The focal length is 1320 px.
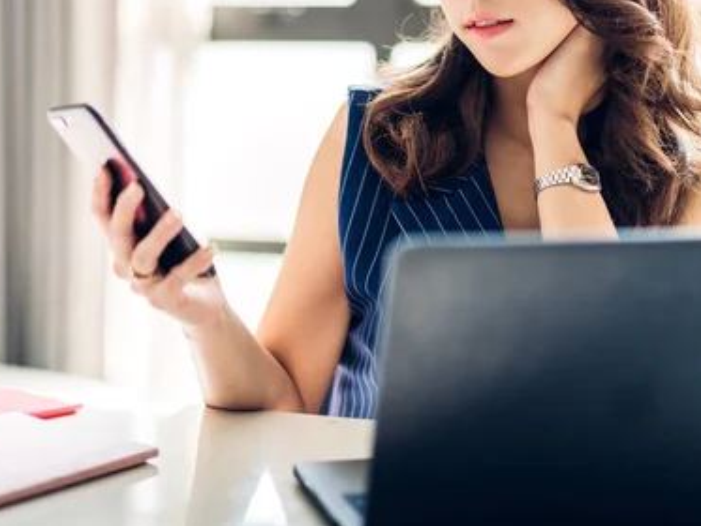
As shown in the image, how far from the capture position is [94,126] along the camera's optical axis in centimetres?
96

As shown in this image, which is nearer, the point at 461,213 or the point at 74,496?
the point at 74,496

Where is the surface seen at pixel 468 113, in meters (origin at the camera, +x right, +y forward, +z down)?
(0.13, 1.50, -0.17)

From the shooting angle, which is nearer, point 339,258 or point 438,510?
point 438,510

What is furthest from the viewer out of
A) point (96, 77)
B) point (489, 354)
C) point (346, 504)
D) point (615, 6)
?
point (96, 77)

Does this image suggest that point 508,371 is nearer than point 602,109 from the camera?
Yes

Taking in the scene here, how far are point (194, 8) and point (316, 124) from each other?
376mm

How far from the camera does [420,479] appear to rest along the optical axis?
68 cm

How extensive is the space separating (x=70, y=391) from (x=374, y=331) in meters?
1.21

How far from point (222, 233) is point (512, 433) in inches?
91.0

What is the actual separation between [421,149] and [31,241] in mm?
1548

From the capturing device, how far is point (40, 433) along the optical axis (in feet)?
3.39

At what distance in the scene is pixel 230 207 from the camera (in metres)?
2.99

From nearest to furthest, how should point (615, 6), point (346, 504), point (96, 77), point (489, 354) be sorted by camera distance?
point (489, 354) < point (346, 504) < point (615, 6) < point (96, 77)

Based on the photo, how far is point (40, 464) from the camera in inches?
37.1

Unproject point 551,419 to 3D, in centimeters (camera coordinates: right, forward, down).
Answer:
(11, 69, 8)

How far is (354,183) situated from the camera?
1491 millimetres

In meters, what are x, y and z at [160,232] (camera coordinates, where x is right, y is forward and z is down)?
(-0.15, 1.04, -0.02)

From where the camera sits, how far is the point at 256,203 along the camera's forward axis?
2977 mm

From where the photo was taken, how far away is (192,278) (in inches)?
43.8

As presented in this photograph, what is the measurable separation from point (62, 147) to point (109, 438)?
1798 millimetres

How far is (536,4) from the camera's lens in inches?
55.8
